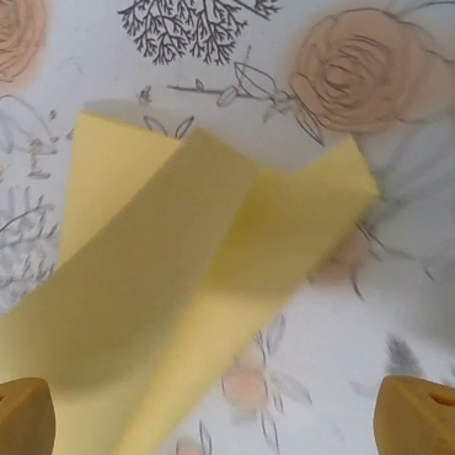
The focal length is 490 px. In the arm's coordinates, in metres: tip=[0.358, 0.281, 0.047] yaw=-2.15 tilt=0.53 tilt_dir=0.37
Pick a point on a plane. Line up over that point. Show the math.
Plane: at (175, 263)
Where the gripper would land: (271, 340)
Error right in the picture ≈ -0.018 m
Error up in the picture ≈ 0.022 m
Picture right, in the arm's axes = (cos(yaw), sin(yaw)) = (cos(-2.15), sin(-2.15)) = (-0.547, -0.837)
Picture up, in the arm's axes = (-sin(yaw), cos(yaw)) = (0.837, -0.547)
Move = error right × picture right + error up × picture up = -0.018 × (-0.547, -0.837) + 0.022 × (0.837, -0.547) = (0.028, 0.003) m
Goal = tip + move = (0.358, 0.281) + (0.028, 0.003) = (0.386, 0.284) m
Length of the move = √(0.028² + 0.003²) = 0.028 m
Already lined up (within 0.02 m)? 0.028 ≥ 0.02, so no
